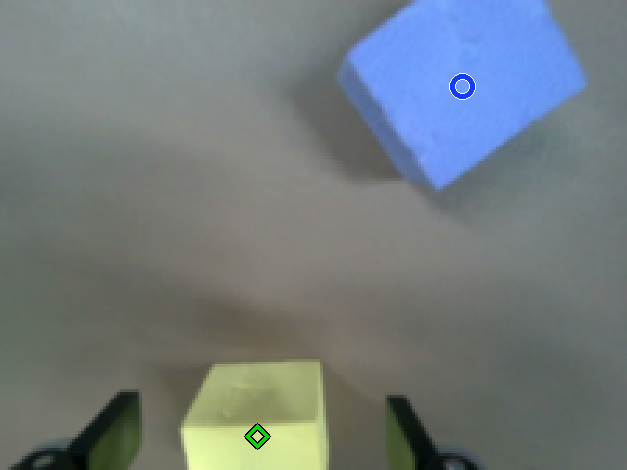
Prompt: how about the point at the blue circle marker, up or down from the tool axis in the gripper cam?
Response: up

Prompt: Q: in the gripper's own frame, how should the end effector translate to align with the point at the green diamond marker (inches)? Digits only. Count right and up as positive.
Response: [-0.1, -0.4]

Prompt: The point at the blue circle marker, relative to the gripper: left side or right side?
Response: right

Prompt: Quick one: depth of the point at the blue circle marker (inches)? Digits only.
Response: 5.4

